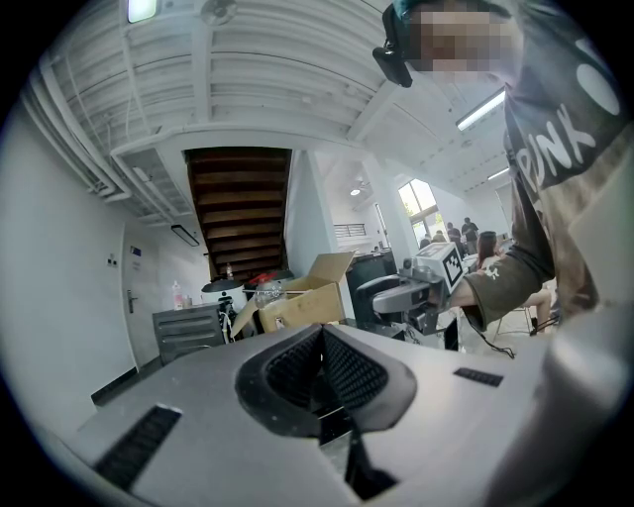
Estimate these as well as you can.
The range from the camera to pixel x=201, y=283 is 3.71 m.
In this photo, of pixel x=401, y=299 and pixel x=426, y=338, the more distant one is pixel x=426, y=338.
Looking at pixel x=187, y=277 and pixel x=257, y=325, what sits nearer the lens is pixel x=257, y=325.
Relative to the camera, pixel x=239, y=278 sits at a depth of 2.60 m.
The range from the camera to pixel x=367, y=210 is 5.73 m.
